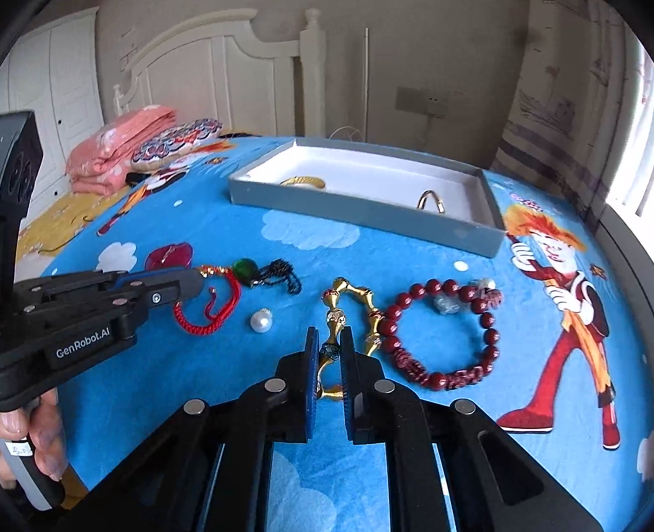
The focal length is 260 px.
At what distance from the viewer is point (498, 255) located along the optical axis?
0.214 meters

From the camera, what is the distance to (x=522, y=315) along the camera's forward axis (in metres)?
0.160

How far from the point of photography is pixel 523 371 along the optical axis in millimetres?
127

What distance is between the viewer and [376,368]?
0.086 meters

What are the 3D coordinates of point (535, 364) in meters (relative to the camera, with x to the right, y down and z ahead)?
(0.148, 0.068, 0.129)

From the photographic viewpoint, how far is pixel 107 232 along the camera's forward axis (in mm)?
266

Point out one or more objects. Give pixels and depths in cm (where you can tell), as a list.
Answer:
- loose pearl (260,321): 15.5 cm
- gold bracelet (360,295)
- dark red bead bracelet (490,335)

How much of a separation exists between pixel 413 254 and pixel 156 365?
0.217 meters

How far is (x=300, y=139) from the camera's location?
377 mm

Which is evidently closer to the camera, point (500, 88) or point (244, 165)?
point (244, 165)

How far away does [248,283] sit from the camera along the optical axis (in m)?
0.187

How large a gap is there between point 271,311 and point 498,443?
15.4cm

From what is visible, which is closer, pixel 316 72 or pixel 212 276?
pixel 212 276

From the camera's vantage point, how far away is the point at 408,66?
653mm

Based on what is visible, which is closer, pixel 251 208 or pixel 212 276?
pixel 212 276

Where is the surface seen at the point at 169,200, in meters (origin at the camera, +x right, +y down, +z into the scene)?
(-0.223, -0.094, 0.312)

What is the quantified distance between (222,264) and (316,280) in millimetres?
83

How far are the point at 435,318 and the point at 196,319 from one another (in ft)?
0.553
